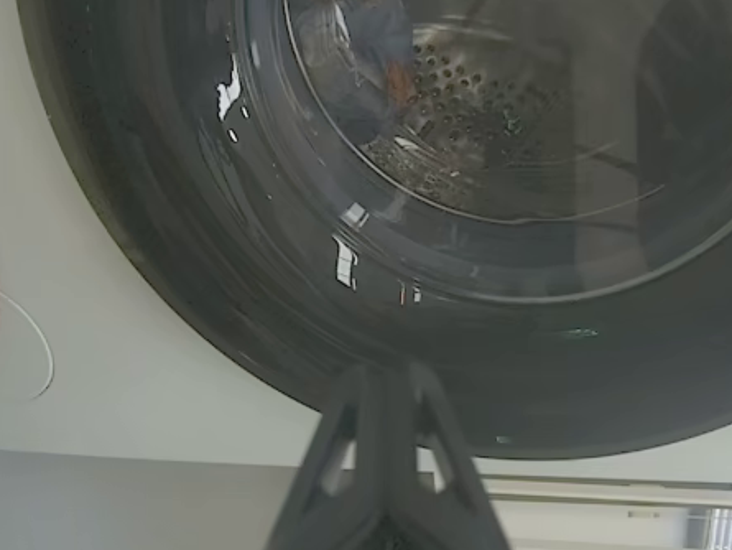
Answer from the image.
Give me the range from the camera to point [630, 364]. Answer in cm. 42.9 cm
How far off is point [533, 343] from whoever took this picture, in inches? 17.4 in
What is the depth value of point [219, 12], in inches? 15.2 in
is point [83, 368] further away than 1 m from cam Nope
